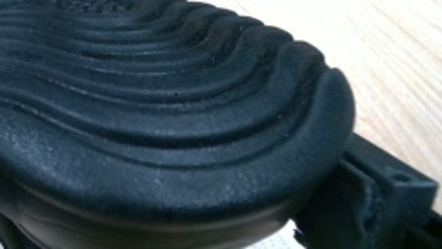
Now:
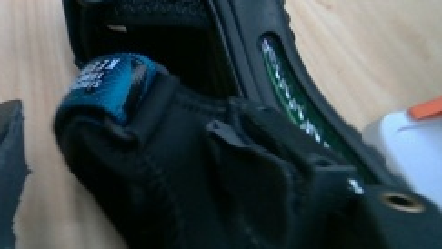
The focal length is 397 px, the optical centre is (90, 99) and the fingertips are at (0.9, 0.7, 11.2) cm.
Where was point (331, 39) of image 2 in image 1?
[429, 29]
